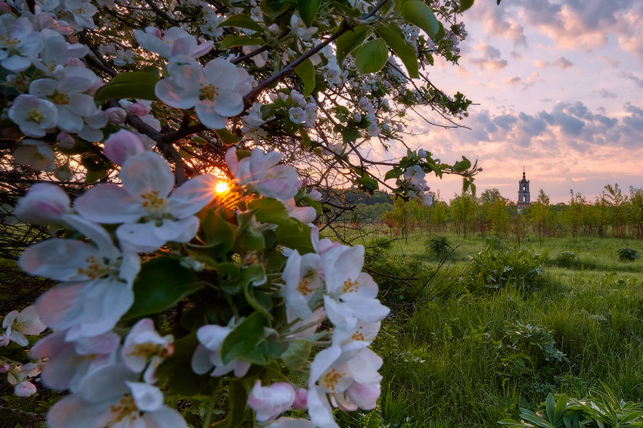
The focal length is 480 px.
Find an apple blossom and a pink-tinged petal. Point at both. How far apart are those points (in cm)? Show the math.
Apple blossom: at (148, 203), depth ~ 15.4 cm
Pink-tinged petal: at (57, 259), depth ~ 15.1 cm
Offset across the image ~ 3.2 cm
Depth offset = 15.4 - 15.1 = 0.3 cm
Distance = sqrt(offset across the image**2 + depth offset**2) = sqrt(3.2**2 + 0.3**2) = 3.2 cm
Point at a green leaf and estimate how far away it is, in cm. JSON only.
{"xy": [161, 286], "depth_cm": 14.6}
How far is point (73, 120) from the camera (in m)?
0.199
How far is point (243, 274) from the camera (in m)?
0.155
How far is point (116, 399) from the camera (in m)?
0.142
